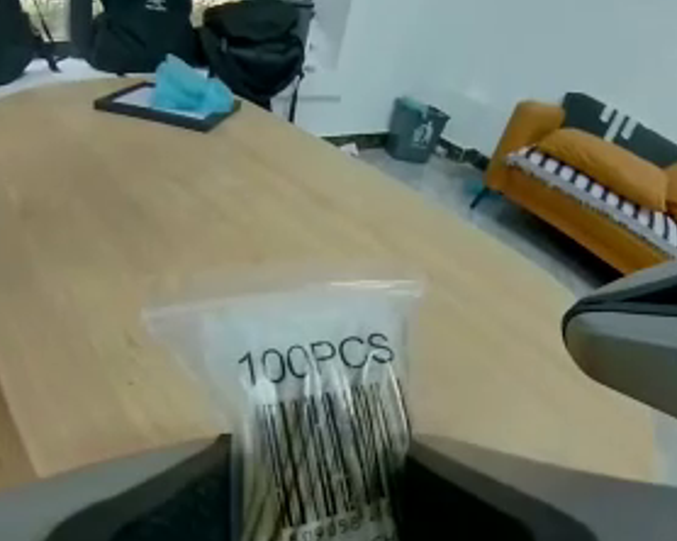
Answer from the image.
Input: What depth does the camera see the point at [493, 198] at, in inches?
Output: roughly 74.7in
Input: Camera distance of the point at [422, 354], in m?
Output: roughly 0.286m
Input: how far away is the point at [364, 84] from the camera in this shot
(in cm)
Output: roughly 161.7cm
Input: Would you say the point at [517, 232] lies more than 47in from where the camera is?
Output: yes
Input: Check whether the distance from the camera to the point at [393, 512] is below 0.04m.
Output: no
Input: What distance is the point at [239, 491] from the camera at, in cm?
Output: roughly 7.8cm
